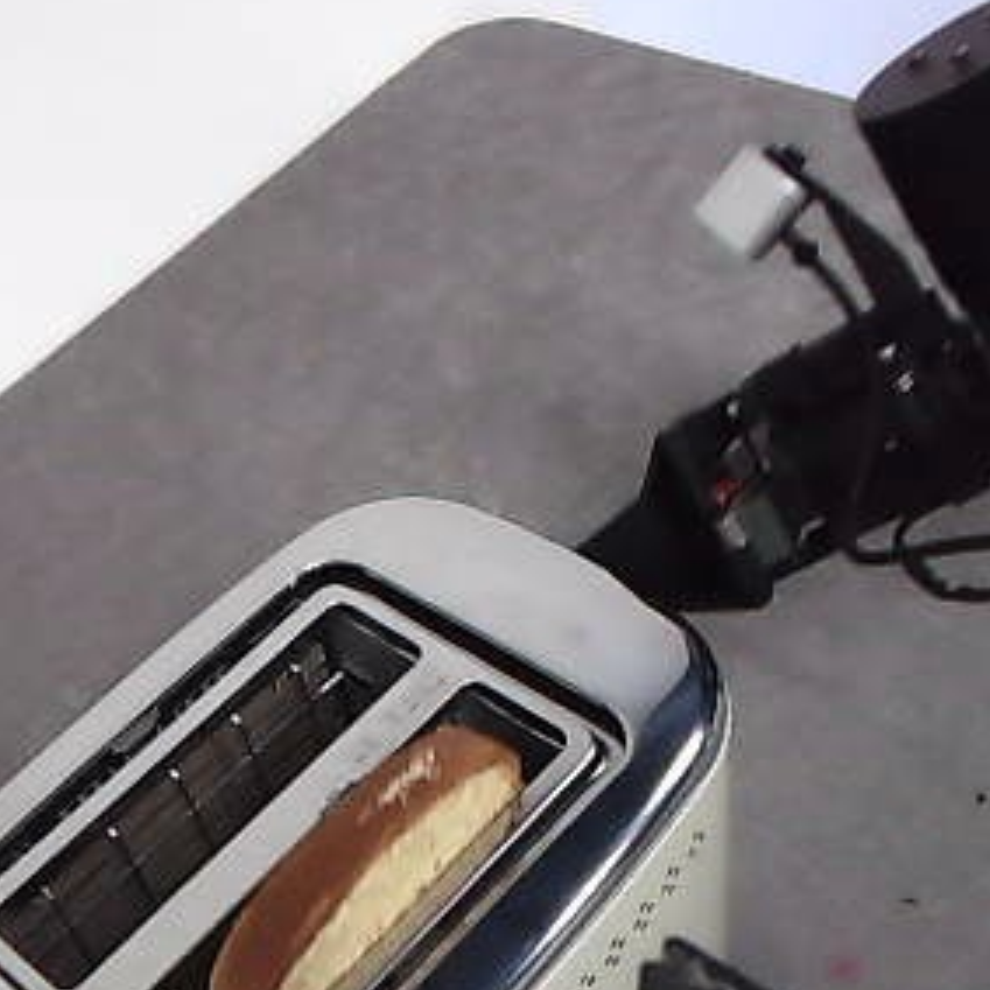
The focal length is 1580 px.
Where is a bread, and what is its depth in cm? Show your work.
Location: (428, 813)
Endpoints: (300, 843), (401, 935)
Apparent span = √((401 − 300)² + (935 − 843)²) = 137 px
Physical span ≈ 3.4 cm
Depth = focal length × physical span / apparent span = 1580 × 3.4 / 137 = 39.2 cm
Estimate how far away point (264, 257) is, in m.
0.890
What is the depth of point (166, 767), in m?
0.457
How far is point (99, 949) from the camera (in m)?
0.441
